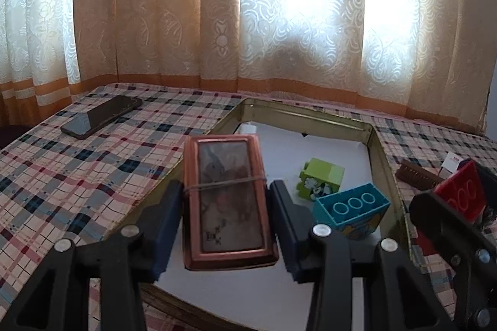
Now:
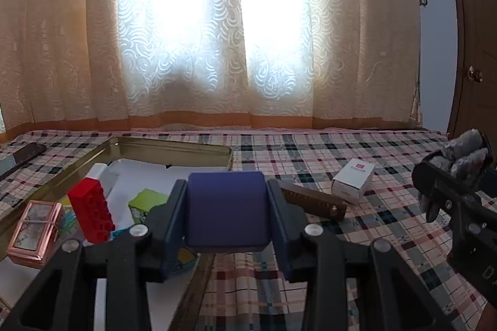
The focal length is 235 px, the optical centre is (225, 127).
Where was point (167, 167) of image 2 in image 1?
[304, 135]
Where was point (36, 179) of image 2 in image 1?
[142, 137]
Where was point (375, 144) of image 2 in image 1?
[455, 142]
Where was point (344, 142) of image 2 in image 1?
[433, 135]
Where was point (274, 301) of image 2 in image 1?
[421, 262]
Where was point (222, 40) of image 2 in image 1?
[346, 18]
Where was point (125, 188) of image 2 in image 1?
[269, 154]
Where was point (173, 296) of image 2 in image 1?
hidden
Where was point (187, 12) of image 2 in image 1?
out of view
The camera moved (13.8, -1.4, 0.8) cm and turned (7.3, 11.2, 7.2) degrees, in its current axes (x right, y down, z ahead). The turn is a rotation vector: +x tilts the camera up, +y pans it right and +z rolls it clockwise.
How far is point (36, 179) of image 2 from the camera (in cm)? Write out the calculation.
Same point in image 1: (142, 137)
Lens distortion: too large to triangulate
Depth by eye ≈ 29.2 cm
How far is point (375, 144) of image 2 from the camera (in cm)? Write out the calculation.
Same point in image 1: (455, 142)
Lens distortion: too large to triangulate
Depth by eye ≈ 43.0 cm
